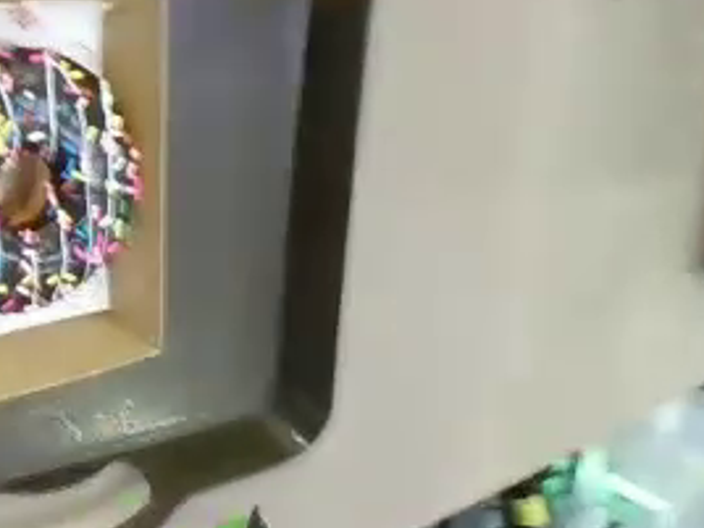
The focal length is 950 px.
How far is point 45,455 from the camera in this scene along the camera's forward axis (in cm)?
39.5

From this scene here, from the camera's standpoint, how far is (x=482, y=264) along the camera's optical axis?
1.890 ft

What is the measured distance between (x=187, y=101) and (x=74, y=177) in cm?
8.7

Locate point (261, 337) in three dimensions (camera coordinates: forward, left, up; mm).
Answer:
(467, 45, -36)

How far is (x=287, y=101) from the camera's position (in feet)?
1.44

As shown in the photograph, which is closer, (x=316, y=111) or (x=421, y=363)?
(x=316, y=111)

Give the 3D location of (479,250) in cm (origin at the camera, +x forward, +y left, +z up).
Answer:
(57.0, -7.6, 0.8)

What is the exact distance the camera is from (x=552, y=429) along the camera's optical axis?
2.258 ft

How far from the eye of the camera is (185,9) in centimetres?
38.7

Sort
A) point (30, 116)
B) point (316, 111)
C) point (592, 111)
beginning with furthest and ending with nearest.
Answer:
point (592, 111) → point (316, 111) → point (30, 116)

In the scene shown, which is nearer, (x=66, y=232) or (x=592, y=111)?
(x=66, y=232)

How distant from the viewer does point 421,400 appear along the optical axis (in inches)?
22.42

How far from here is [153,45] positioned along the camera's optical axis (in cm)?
34.6

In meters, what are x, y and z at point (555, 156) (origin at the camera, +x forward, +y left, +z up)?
(0.600, -0.130, 0.070)

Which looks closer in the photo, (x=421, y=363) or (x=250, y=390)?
(x=250, y=390)

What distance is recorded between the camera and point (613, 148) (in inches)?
25.54

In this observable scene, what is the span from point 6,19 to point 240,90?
12.4 centimetres

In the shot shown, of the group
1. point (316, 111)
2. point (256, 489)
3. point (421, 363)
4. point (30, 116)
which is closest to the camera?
point (30, 116)

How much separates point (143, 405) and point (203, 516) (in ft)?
0.25

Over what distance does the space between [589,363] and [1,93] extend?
51.5 cm

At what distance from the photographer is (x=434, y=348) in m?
0.56

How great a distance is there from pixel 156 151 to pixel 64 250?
0.177 ft

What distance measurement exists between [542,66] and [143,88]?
0.972ft
